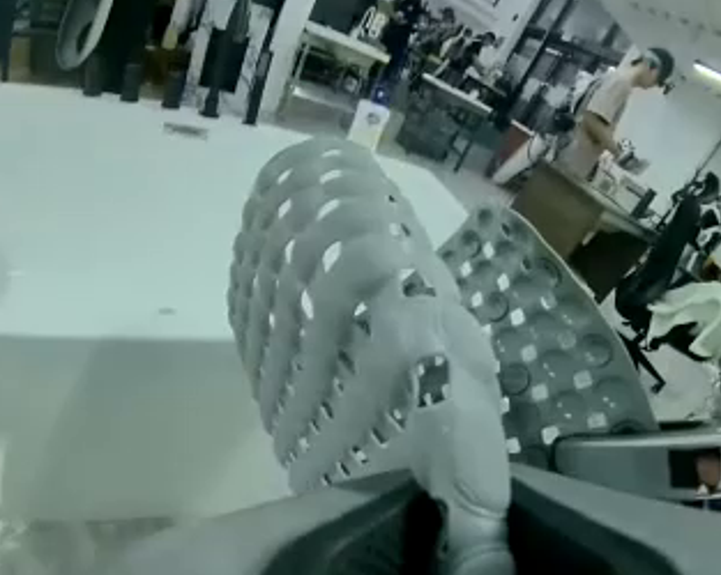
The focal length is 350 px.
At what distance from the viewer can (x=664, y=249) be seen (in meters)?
1.289

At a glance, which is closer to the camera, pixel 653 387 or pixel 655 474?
pixel 655 474

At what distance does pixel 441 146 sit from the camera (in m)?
3.781

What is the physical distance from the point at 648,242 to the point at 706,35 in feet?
10.799

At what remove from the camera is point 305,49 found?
266.2 centimetres

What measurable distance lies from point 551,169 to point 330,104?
2.173 metres

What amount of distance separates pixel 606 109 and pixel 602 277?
3.366 ft

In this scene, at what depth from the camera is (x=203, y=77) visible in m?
2.325

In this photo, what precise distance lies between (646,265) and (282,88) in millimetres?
3080

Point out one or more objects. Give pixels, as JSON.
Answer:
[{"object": "mat", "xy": [358, 325]}]

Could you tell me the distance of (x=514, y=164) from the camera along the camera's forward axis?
2002mm

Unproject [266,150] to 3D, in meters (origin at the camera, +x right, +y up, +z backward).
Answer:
(-0.238, 0.329, -0.847)

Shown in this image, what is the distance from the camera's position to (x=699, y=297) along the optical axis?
40.90 inches

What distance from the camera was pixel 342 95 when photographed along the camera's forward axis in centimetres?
321.4

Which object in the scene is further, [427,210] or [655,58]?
[655,58]

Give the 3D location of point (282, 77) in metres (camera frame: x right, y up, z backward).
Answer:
(-0.739, 1.777, -2.831)

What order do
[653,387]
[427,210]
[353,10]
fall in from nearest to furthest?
[427,210]
[653,387]
[353,10]

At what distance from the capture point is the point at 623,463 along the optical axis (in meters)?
0.135
